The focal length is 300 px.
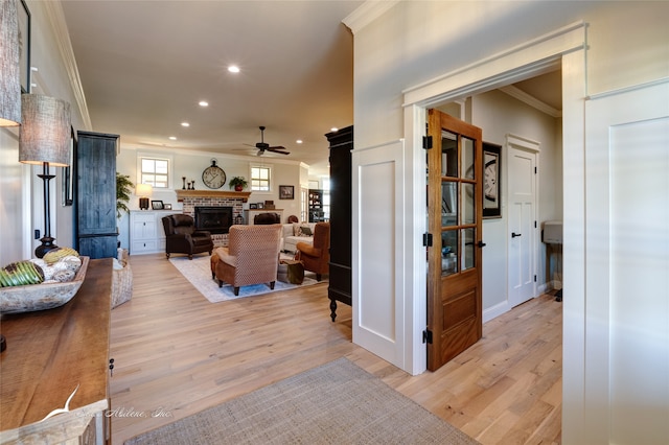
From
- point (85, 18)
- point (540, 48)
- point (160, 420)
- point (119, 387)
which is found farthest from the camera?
point (85, 18)

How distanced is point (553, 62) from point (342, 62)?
2311 mm

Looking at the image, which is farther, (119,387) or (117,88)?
(117,88)

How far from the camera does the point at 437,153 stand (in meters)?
2.21

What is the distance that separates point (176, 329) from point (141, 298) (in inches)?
55.4

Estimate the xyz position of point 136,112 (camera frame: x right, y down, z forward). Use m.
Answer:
(-3.33, -1.85, 5.04)

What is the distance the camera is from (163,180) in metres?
8.22

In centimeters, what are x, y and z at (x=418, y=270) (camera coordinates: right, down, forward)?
(61, 34, 217)

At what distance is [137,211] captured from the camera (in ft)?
25.1

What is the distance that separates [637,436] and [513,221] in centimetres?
272

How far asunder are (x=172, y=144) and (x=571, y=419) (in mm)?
8653

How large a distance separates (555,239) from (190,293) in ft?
16.6

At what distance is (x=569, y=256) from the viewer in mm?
1348

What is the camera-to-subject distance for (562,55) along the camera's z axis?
4.47ft

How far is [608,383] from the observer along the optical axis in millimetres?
1269

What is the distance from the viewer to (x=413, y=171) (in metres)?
2.14

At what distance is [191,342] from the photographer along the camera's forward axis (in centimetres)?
278

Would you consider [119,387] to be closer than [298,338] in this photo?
Yes

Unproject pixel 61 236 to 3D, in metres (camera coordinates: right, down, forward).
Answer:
(-2.70, 0.14, 2.97)

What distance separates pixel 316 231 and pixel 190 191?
16.2 feet

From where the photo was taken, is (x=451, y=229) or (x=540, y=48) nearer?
(x=540, y=48)

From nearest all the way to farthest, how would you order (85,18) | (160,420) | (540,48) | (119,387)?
(540,48)
(160,420)
(119,387)
(85,18)

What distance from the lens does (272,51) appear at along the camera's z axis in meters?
3.05
